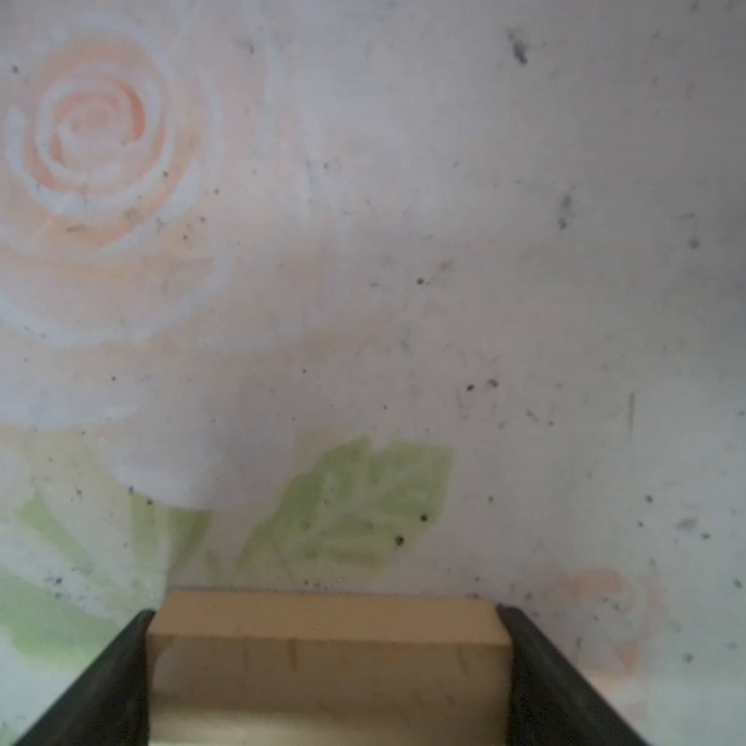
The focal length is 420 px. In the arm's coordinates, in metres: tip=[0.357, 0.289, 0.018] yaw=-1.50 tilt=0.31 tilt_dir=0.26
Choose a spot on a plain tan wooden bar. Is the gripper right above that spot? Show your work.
Plain tan wooden bar: pixel (324, 652)
Going straight down, the gripper lands at: (323, 635)
Error right in the picture ≈ 0.001 m
Error up in the picture ≈ 0.004 m
Picture right, in the arm's axes = (cos(yaw), sin(yaw)) = (cos(-1.50), sin(-1.50)) = (0.071, -0.997)
Picture up, in the arm's axes = (-sin(yaw), cos(yaw)) = (0.997, 0.071)
Move = error right × picture right + error up × picture up = 0.001 × (0.071, -0.997) + 0.004 × (0.997, 0.071) = (0.004, -0.001) m
Target = tip + move = (0.357, 0.289) + (0.004, -0.001) = (0.361, 0.288) m
Length of the move = √(0.004² + (-0.001)²) = 0.004 m
Lined up (within 0.02 m)? 0.004 < 0.02, so yes
